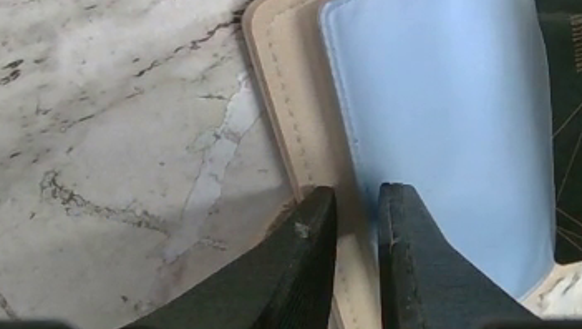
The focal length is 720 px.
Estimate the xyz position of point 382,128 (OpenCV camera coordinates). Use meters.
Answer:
(0.019, -0.007, 0.149)

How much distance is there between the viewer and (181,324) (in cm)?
8.1

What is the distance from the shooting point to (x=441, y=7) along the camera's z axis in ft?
0.47

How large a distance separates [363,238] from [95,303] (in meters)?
0.06

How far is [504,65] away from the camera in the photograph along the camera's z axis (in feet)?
0.51

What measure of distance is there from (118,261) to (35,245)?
0.59 inches

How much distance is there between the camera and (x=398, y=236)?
0.11 metres

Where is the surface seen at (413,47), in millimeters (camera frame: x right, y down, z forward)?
(25, -24, 145)

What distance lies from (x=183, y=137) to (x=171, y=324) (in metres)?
0.06

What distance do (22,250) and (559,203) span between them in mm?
122

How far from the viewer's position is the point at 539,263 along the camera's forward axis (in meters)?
0.18

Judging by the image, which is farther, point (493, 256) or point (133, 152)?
point (493, 256)

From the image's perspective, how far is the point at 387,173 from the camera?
0.15 metres

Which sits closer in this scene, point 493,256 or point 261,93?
point 261,93

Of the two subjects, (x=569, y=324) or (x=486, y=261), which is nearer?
(x=569, y=324)

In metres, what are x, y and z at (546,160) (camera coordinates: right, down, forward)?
(0.063, -0.001, 0.171)

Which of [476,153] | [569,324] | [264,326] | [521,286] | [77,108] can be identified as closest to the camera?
[569,324]

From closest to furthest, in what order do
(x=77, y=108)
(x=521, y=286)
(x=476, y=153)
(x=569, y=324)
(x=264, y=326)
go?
(x=569, y=324) < (x=264, y=326) < (x=77, y=108) < (x=476, y=153) < (x=521, y=286)

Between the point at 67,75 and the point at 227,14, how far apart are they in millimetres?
30

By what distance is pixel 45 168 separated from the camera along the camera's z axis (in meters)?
0.13

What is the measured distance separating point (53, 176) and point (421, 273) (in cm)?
7.0

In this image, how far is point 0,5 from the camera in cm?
11.8

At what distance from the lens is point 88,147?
0.13 meters
